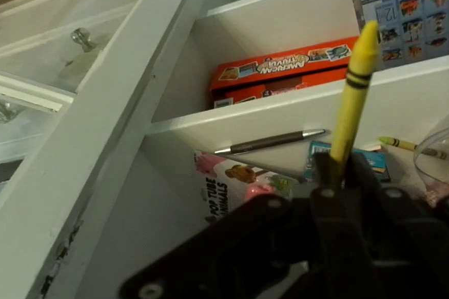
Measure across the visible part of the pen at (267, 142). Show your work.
Real span ≈ 13.9 cm
Edges: (214, 154), (326, 129)
Apparent span = √((326 − 214)² + (154 − 129)²) = 115 px
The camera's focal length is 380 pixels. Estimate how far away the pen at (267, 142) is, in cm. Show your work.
Depth = focal length × real span ÷ apparent span = 380 × 13.9 ÷ 115 = 45.9 cm
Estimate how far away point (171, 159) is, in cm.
48.3
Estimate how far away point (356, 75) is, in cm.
13.3
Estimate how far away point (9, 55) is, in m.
0.733
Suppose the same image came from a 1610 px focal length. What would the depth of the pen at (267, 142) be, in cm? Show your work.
Depth = focal length × real span ÷ apparent span = 1610 × 13.9 ÷ 115 = 194.6 cm
